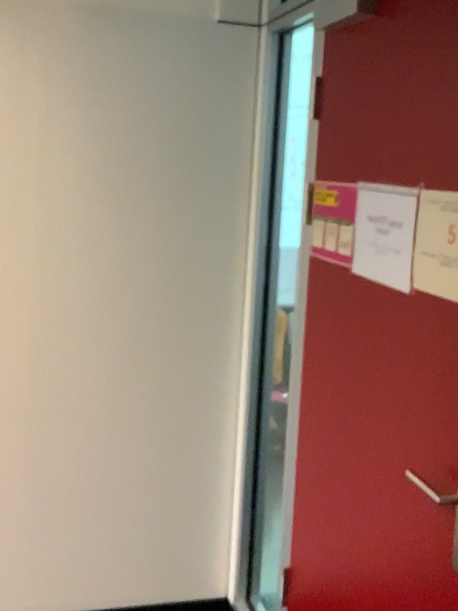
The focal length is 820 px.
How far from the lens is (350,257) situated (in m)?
2.06

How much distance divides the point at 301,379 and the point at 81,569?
3.77 feet

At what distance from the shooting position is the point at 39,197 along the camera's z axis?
2.69 metres

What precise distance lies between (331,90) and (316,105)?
0.31 feet

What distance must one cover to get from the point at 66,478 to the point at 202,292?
2.59 feet

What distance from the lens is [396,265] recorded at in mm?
1811

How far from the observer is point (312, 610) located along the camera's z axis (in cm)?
230

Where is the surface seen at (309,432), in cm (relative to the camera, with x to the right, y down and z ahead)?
(23, 36, 234)

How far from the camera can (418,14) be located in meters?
1.71

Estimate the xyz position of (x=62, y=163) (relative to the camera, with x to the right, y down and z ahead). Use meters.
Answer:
(-0.55, -0.47, 2.69)

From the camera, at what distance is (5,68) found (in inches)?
102

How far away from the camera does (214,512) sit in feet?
10.0

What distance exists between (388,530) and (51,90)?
171 centimetres

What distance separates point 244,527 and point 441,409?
1.53 m

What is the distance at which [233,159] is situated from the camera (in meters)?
2.84

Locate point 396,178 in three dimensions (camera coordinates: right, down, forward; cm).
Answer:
(37, -28, 181)

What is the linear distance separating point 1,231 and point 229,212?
78cm

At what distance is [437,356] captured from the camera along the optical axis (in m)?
1.64
